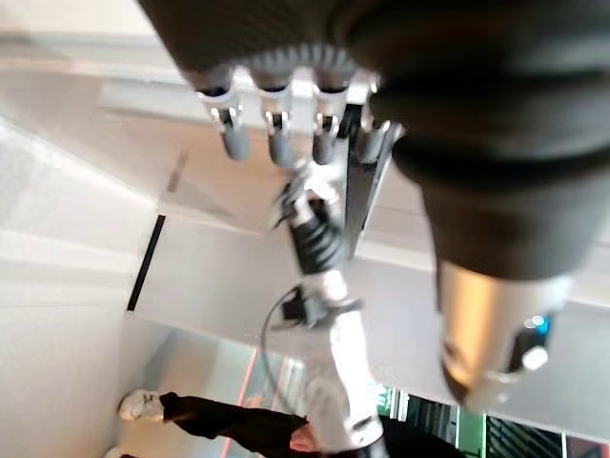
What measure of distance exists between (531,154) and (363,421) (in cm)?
34.6

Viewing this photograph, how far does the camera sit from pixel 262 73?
0.125 metres

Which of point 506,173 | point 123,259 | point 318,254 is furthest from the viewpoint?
point 123,259

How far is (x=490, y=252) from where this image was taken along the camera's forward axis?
0.069 meters

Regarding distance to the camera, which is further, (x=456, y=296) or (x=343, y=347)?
(x=343, y=347)

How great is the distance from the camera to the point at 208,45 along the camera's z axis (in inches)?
2.86

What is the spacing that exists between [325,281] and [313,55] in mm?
277

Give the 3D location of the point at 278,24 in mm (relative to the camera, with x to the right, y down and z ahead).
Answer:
(-7, -48, 64)

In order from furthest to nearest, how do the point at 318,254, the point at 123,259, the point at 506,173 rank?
the point at 123,259, the point at 318,254, the point at 506,173

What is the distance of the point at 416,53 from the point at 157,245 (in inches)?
41.48

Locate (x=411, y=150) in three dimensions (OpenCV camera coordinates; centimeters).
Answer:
(2.2, -2.2, 6.7)

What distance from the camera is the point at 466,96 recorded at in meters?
0.051

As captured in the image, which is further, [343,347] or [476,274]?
[343,347]

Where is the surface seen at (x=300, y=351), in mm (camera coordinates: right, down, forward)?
(-13, 115, 332)

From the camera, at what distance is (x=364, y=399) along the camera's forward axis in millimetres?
331

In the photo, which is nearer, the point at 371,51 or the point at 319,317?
the point at 371,51

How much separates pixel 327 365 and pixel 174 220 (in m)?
0.830

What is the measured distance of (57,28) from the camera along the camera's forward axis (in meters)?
0.263

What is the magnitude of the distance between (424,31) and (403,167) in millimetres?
28

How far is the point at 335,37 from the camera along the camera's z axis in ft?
0.204

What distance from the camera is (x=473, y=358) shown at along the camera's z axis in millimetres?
104

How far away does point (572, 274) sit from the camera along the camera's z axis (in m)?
0.071
